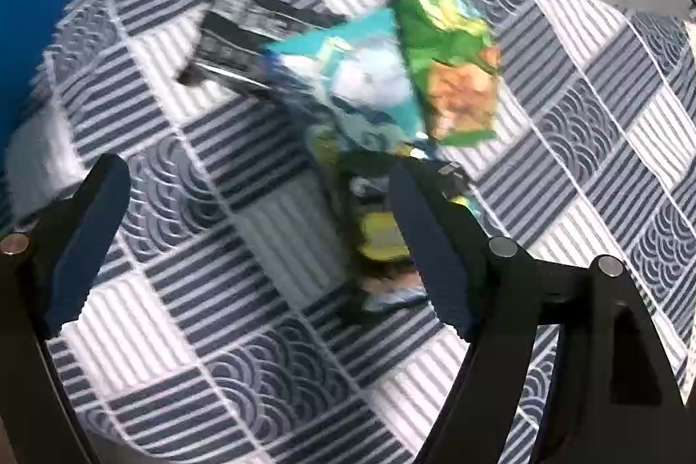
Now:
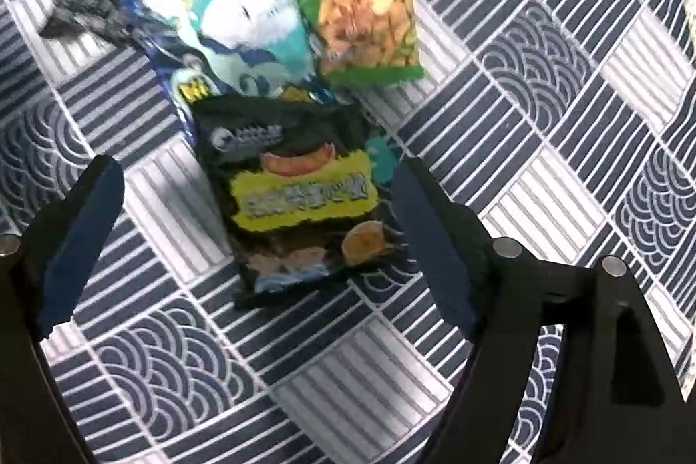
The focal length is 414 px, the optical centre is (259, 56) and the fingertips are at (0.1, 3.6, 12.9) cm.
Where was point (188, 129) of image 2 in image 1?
[314, 175]
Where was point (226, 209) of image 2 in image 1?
[354, 241]
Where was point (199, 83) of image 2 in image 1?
[329, 137]
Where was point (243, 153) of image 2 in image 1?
[376, 198]
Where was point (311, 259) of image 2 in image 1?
[416, 282]
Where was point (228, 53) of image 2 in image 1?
[353, 112]
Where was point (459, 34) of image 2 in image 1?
[523, 104]
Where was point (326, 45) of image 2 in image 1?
[437, 113]
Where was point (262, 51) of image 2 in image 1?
[382, 113]
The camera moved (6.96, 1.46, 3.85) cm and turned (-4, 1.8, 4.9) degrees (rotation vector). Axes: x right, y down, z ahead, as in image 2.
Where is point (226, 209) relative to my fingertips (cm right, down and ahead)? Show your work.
Same point in image 1: (354, 241)
Lens distortion: too large to triangulate
Estimated depth ≈ 17.8 cm
Right of the camera ≈ -1.5 cm
Down from the camera ≈ 6.9 cm
From the fingertips = (right, down, depth) - fingertips = (-1.5, 6.9, 17.8) - (0.1, 3.6, 12.9) = (-1.6, 3.3, 4.9) cm
Is that point where the fingertips would close? no
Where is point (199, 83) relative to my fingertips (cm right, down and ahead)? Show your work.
Same point in image 1: (329, 137)
Lens distortion: small
With the camera's turn undone = (329, 137) rotated by (4, -1.8, -4.9) degrees = (320, 101)
Parallax in x = 320 - 199 = 121 px
Pixels from centre = 320 - 259 = 61 px
Depth = (focal length * move right - pixels from centre * move ahead) / parallax = (414 * 6.96 - 61 * 3.85) / 121 = (2881.44 - 234.85) / 121 = 2646.59 / 121 = 21.9 cm
Right of the camera = (x - centre x) * depth / focal length = (199 - 259) * 21.9 / 414 = -3.2 cm
Down from the camera = (y - centre y) * depth / focal length = (83 - 56) * 21.9 / 414 = 1.4 cm
From the fingertips = (right, down, depth) - fingertips = (-3.2, 1.4, 21.9) - (0.1, 3.6, 12.9) = (-3.3, -2.2, 9.0) cm
Is that point where the fingertips would close? no
